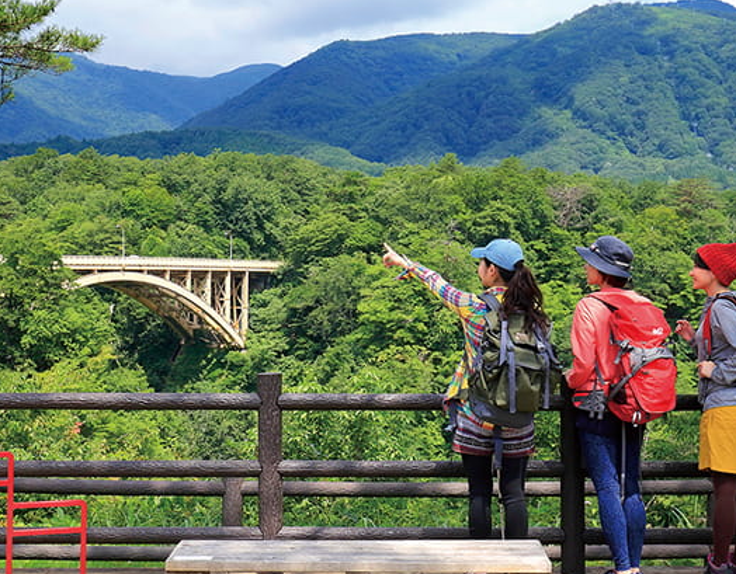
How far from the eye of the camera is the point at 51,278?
31979 mm

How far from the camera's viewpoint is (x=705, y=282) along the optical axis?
11.7 feet

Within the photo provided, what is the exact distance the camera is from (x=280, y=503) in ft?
13.0

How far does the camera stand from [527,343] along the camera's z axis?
11.2 feet

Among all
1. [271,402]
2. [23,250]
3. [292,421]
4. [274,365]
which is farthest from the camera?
[274,365]

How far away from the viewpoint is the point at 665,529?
13.1ft

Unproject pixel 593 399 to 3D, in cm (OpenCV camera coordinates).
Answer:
(85, 43, 348)

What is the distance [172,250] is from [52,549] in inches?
1866

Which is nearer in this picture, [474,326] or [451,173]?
[474,326]

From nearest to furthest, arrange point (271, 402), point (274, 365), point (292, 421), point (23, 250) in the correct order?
point (271, 402), point (292, 421), point (23, 250), point (274, 365)

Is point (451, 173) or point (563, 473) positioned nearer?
point (563, 473)

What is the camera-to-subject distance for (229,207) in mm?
57016

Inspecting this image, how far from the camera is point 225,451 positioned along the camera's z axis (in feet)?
87.7

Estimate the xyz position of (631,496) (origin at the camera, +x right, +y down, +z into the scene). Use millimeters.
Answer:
(1030, 818, 3600)

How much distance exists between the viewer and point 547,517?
418 inches

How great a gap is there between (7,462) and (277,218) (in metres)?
53.4

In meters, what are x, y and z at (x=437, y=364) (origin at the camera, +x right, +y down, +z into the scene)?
(2.32, 2.57, 30.69)

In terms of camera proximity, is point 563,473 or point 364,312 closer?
point 563,473

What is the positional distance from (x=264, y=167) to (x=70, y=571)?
61.5 meters

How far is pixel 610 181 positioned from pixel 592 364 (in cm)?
6611

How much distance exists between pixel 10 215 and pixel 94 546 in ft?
164

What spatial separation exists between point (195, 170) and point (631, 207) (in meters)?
28.8

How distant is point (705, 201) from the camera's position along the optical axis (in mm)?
56705
